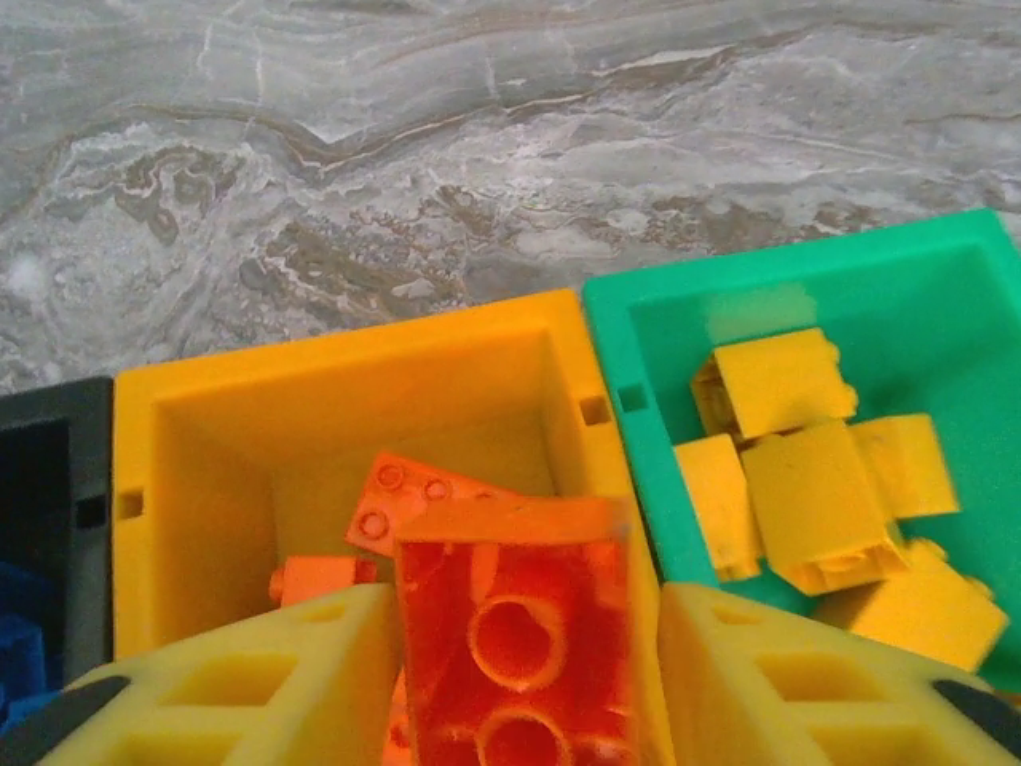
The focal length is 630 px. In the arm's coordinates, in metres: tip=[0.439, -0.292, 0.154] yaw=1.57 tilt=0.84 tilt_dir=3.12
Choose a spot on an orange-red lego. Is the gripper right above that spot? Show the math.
Orange-red lego: at (512, 586)
Spot straight below the gripper: (527, 619)
Gap right in the picture ~ -0.003 m
Gap up in the picture ~ 0.005 m
Picture right, in the arm's axes = (cos(yaw), sin(yaw)) = (cos(1.57), sin(1.57)) = (0.001, 1.000)
Picture up, in the arm's axes = (-sin(yaw), cos(yaw)) = (-1.000, 0.001)
Move = gap right * picture right + gap up * picture up = -0.003 * (0.001, 1.000) + 0.005 * (-1.000, 0.001) = (-0.005, -0.003) m
Target = tip + move = (0.439, -0.292) + (-0.005, -0.003) = (0.434, -0.295) m
Distance to move = sqrt((-0.005)**2 + (-0.003)**2) = 0.006 m
Lined up (within 0.02 m)? 0.006 < 0.02, so yes
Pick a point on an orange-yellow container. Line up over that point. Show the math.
Orange-yellow container: at (246, 450)
Spot straight below the gripper: (527, 619)
Gap right in the picture ~ -0.083 m
Gap up in the picture ~ 0.050 m
Picture right, in the arm's axes = (cos(yaw), sin(yaw)) = (cos(1.57), sin(1.57)) = (0.001, 1.000)
Picture up, in the arm's axes = (-sin(yaw), cos(yaw)) = (-1.000, 0.001)
Move = gap right * picture right + gap up * picture up = -0.083 * (0.001, 1.000) + 0.050 * (-1.000, 0.001) = (-0.050, -0.083) m
Target = tip + move = (0.439, -0.292) + (-0.050, -0.083) = (0.389, -0.375) m
Distance to move = sqrt((-0.050)**2 + (-0.083)**2) = 0.097 m
Lined up to begin with (within 0.02 m)? 0.097 >= 0.02, so no
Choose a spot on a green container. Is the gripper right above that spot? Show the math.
Green container: at (916, 302)
Spot straight below the gripper: (527, 619)
Gap right in the picture ~ 0.118 m
Gap up in the picture ~ 0.091 m
Picture right, in the arm's axes = (cos(yaw), sin(yaw)) = (cos(1.57), sin(1.57)) = (0.001, 1.000)
Picture up, in the arm's axes = (-sin(yaw), cos(yaw)) = (-1.000, 0.001)
Move = gap right * picture right + gap up * picture up = 0.118 * (0.001, 1.000) + 0.091 * (-1.000, 0.001) = (-0.091, 0.118) m
Target = tip + move = (0.439, -0.292) + (-0.091, 0.118) = (0.348, -0.174) m
Distance to move = sqrt((-0.091)**2 + 0.118**2) = 0.149 m
Lined up (within 0.02 m)? 0.149 >= 0.02, so no
